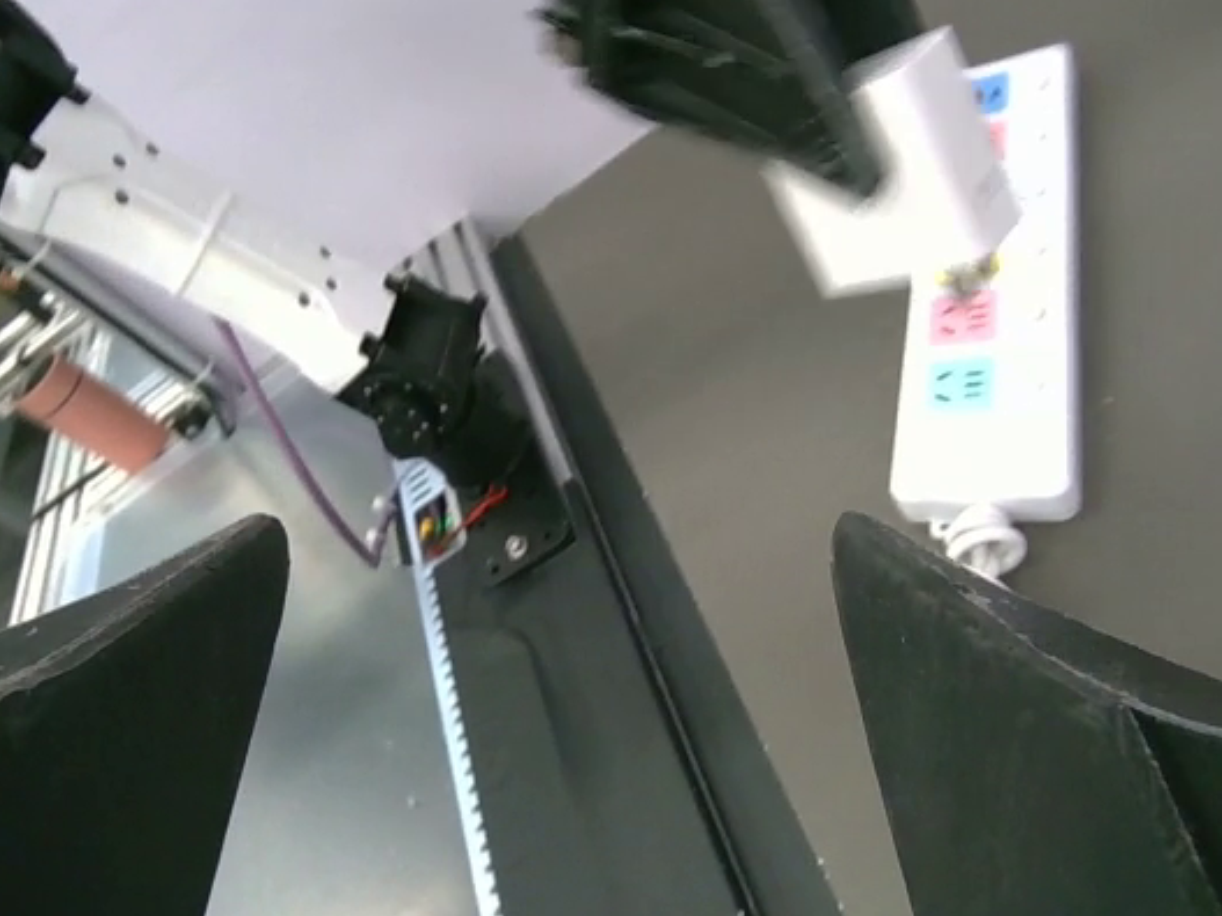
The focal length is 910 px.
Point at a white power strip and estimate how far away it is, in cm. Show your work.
Location: (986, 458)
Edges: (910, 311), (1077, 311)
Size in the image = 1077 - 910 = 167 px
True size: about 7.9 cm
Distance from the camera = focal length * true size / size in the image = 910 * 7.9 / 167 = 43.0 cm
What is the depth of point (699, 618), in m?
0.491
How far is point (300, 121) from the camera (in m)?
0.766
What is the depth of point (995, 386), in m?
0.433
